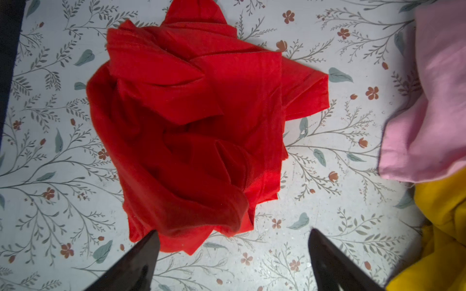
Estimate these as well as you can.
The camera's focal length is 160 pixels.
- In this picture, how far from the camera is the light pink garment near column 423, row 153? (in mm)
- I'd say 174 mm.
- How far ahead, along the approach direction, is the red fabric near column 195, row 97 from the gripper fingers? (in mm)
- The red fabric: 93 mm.
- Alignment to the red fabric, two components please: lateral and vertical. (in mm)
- Move the gripper 33 mm to the left and 57 mm up.
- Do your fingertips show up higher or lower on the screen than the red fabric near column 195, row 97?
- In the frame, the fingertips appear lower than the red fabric near column 195, row 97.
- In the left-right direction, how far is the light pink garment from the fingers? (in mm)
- 205 mm to the right, more or less.
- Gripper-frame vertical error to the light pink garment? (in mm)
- A correction of 3 mm up.
